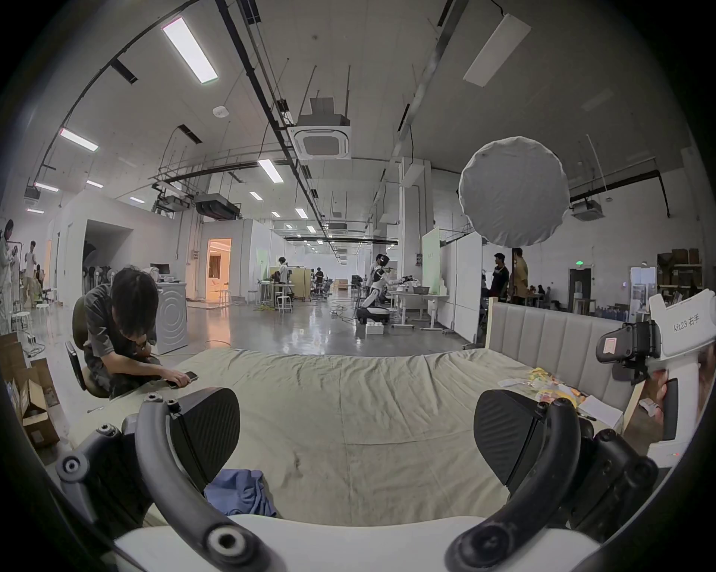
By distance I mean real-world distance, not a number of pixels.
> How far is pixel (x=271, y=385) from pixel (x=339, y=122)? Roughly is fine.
3.49 meters
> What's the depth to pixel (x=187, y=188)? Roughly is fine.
5.09 meters
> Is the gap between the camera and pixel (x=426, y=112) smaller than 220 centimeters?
no
